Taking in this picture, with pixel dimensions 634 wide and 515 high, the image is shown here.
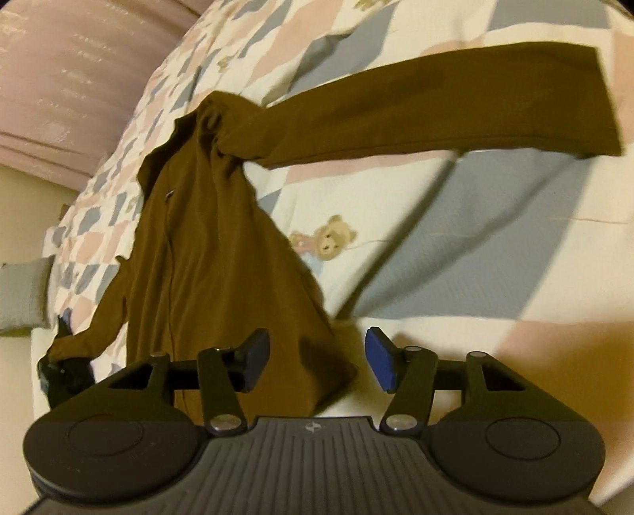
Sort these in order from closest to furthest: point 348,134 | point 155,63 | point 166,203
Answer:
point 348,134, point 166,203, point 155,63

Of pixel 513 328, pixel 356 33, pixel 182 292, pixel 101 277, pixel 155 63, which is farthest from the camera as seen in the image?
pixel 155 63

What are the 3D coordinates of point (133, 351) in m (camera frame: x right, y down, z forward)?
(-0.311, 0.143, 0.430)

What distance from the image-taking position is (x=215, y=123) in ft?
1.254

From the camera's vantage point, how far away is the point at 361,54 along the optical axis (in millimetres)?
238

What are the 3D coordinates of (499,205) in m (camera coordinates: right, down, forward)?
(0.110, -0.037, 0.148)

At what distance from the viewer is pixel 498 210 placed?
0.148 meters

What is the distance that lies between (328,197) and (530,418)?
197 millimetres

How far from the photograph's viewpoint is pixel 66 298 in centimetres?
85.4

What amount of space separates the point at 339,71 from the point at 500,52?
17.0cm

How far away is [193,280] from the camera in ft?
1.101

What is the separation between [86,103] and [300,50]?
1774 millimetres

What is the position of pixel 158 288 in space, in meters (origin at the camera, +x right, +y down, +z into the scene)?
(-0.234, 0.031, 0.405)

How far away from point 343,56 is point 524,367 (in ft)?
1.041

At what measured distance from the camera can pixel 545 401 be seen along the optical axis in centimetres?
5.2

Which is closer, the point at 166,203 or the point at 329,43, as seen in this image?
the point at 329,43

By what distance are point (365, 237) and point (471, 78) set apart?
0.443ft

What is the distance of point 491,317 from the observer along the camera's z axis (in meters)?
0.144

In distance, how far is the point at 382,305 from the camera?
18.7 centimetres

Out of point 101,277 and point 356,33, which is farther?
point 101,277

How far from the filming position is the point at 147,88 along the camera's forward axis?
884 millimetres

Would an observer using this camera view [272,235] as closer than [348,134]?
No

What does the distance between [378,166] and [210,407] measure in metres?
0.182
